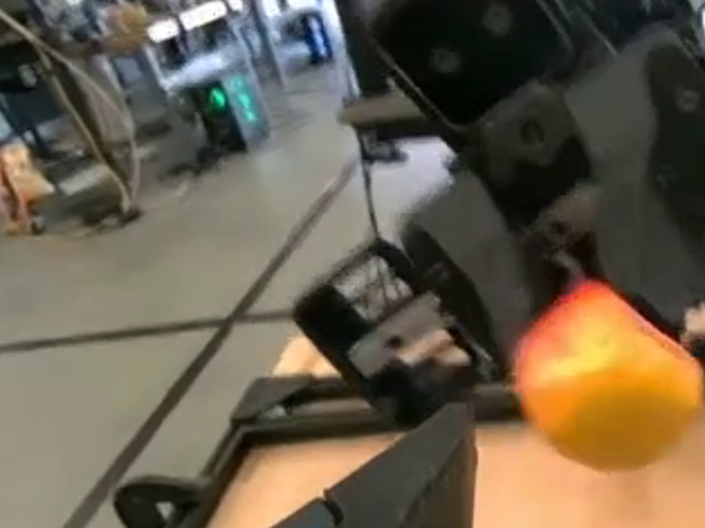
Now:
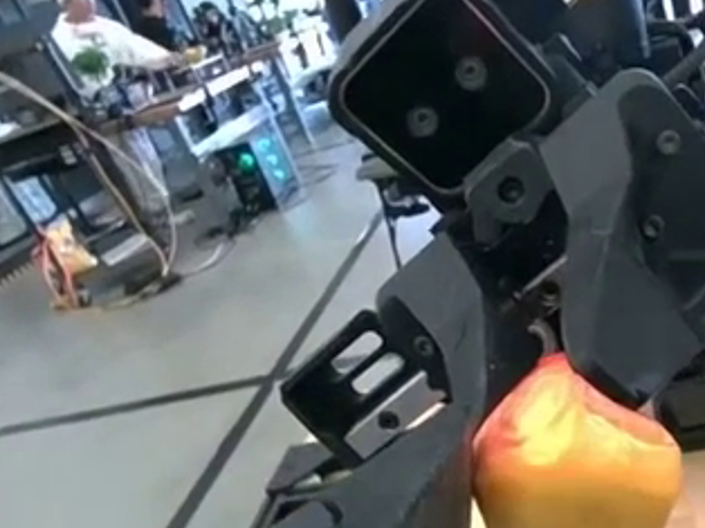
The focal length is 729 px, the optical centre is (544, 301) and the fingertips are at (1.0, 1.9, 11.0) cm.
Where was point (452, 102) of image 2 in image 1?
[476, 44]
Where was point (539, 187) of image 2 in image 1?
[559, 132]
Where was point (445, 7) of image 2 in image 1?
out of view
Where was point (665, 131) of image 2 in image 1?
[685, 90]
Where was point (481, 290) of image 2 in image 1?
[504, 222]
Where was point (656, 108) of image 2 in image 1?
[677, 67]
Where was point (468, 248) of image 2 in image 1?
[487, 183]
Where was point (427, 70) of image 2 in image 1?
[456, 12]
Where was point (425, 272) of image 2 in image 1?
[449, 202]
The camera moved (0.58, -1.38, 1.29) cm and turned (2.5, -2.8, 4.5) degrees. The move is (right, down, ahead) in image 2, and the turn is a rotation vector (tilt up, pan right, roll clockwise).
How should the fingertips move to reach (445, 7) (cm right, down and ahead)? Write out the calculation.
Match in image 1: out of view, so can't triangulate
Estimated depth: about 18.1 cm
Right of the camera = (x - centre x) * depth / focal length = (445 - 544) * 18.1 / 729 = -2.5 cm
Down from the camera = (y - centre y) * depth / focal length = (7 - 301) * 18.1 / 729 = -7.3 cm
From the fingertips = (right, down, depth) - fingertips = (-2.5, -7.3, 18.1) - (1.0, 1.9, 11.0) = (-3.5, -9.2, 7.1) cm
Would the fingertips close on that exact spot? no
